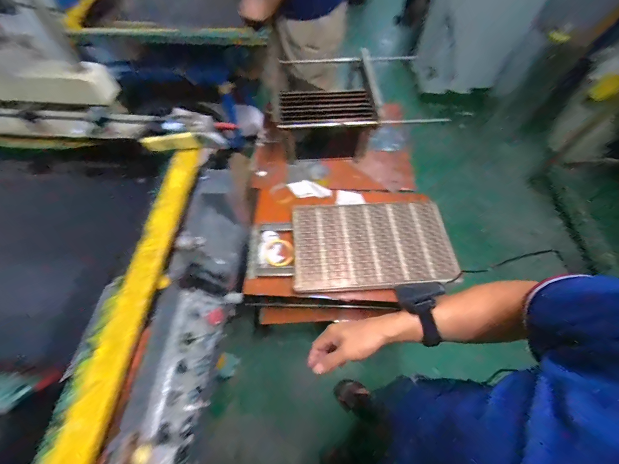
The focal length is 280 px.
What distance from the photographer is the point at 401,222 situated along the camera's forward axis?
988 millimetres

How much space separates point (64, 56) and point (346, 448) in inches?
85.20

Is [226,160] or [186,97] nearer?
[226,160]

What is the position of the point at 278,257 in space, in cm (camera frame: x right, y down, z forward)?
(-10.4, 8.7, 93.8)

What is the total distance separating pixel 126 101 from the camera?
148.4cm

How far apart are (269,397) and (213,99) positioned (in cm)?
159.7

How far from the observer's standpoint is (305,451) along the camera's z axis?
126.1 centimetres

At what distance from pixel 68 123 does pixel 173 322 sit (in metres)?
0.491

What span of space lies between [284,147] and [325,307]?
650 mm

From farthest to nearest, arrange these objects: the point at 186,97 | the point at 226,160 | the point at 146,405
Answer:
the point at 186,97, the point at 226,160, the point at 146,405

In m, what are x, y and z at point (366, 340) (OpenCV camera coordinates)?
(0.088, 0.166, 0.426)

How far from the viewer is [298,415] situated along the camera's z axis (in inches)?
51.94

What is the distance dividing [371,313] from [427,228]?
0.379m

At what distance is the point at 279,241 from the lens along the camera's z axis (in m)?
0.969

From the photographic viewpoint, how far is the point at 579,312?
0.363 meters

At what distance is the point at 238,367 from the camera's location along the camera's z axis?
4.311ft

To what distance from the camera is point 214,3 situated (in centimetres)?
175.0

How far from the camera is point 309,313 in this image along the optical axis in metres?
1.115

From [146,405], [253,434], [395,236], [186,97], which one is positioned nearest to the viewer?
[146,405]

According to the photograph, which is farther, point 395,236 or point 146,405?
point 395,236

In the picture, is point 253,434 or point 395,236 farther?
point 253,434

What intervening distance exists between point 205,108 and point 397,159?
1.135m

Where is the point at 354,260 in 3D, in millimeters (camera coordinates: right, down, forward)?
(148, 93, 908)
